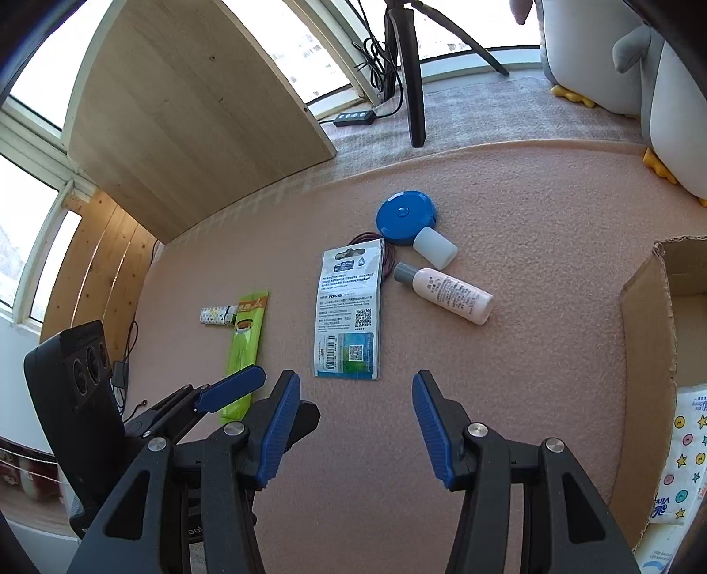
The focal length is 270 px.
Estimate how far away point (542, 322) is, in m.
0.14
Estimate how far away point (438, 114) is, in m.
0.25
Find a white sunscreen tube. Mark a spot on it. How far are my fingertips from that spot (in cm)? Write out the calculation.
Where the fingertips would meet: at (357, 381), depth ≈ 12.9 cm
White sunscreen tube: at (465, 300), depth ≈ 15.6 cm
Ahead = object depth - fingertip depth = 15.6 - 12.9 = 2.7 cm
Right of the fingertips ≈ 6.5 cm
Down from the fingertips ≈ -4.0 cm
Total distance = sqrt(ahead^2 + right^2 + down^2) = sqrt(2.7^2 + 6.5^2 + (-4.0)^2) = 8.1 cm
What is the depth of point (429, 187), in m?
0.22
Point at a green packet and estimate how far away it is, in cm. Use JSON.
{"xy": [251, 305], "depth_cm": 28.1}
